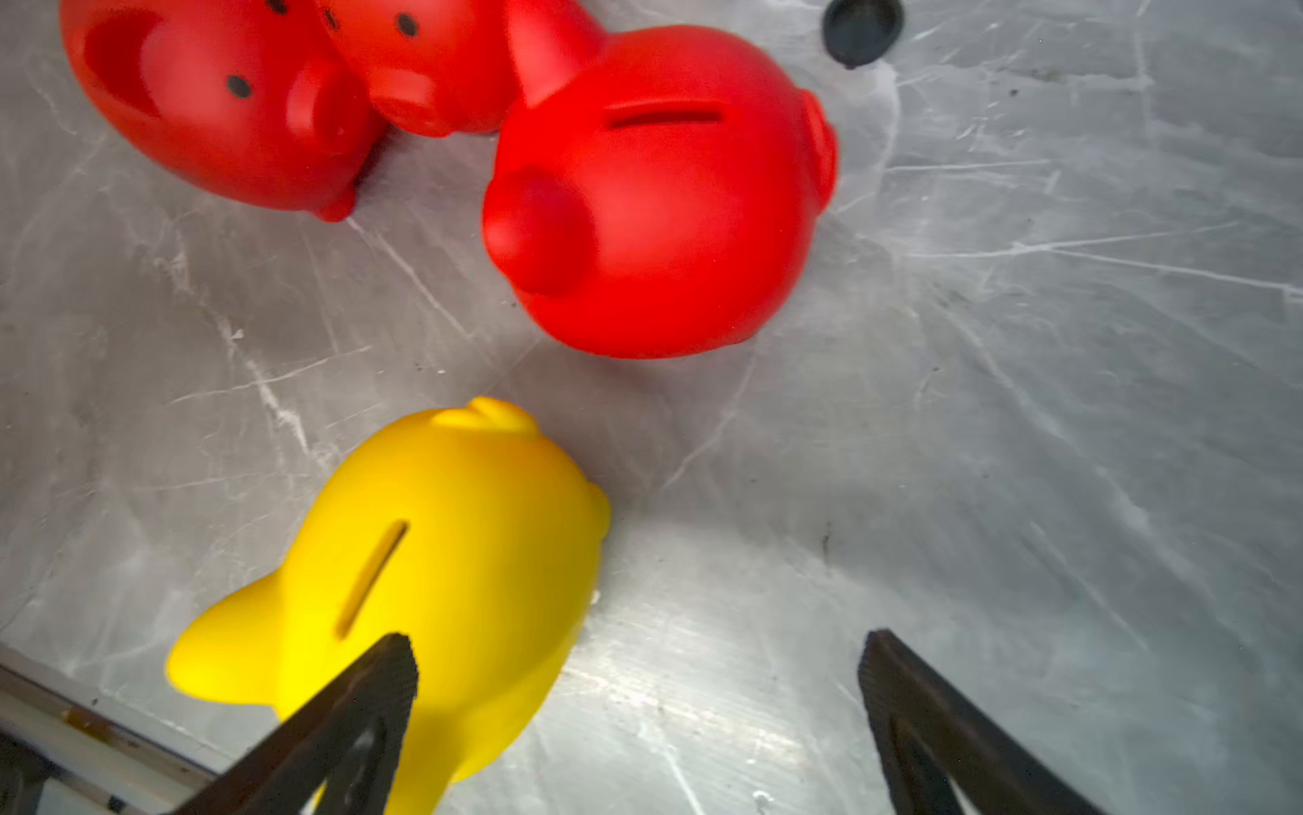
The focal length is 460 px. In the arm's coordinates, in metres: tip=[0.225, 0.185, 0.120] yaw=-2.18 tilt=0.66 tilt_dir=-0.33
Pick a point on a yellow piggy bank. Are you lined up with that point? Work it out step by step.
Yellow piggy bank: at (445, 547)
Spot straight below the gripper: (692, 565)
Gap right in the image ~ -0.057 m
Gap up in the image ~ 0.017 m
Image right, in the arm's axes = (cos(yaw), sin(yaw)) = (cos(-2.18), sin(-2.18)) = (-0.572, -0.820)
Image up, in the arm's axes = (-sin(yaw), cos(yaw)) = (0.820, -0.572)
Move = gap right * image right + gap up * image up = -0.057 * (-0.572, -0.820) + 0.017 * (0.820, -0.572) = (0.047, 0.037) m
Goal = tip + move = (0.225, 0.185) + (0.047, 0.037) = (0.272, 0.222) m
Distance to move = sqrt(0.047**2 + 0.037**2) = 0.060 m
Lined up (within 0.02 m)? 0.060 >= 0.02, so no
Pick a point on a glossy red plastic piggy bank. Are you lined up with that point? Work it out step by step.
Glossy red plastic piggy bank: at (427, 49)
Spot straight below the gripper: (692, 565)
Gap right in the image ~ -0.093 m
Gap up in the image ~ 0.189 m
Image right, in the arm's axes = (cos(yaw), sin(yaw)) = (cos(-2.18), sin(-2.18)) = (-0.572, -0.820)
Image up, in the arm's axes = (-sin(yaw), cos(yaw)) = (0.820, -0.572)
Move = gap right * image right + gap up * image up = -0.093 * (-0.572, -0.820) + 0.189 * (0.820, -0.572) = (0.208, -0.032) m
Goal = tip + move = (0.225, 0.185) + (0.208, -0.032) = (0.433, 0.153) m
Distance to move = sqrt(0.208**2 + (-0.032)**2) = 0.210 m
Lined up (within 0.02 m)? 0.210 >= 0.02, so no
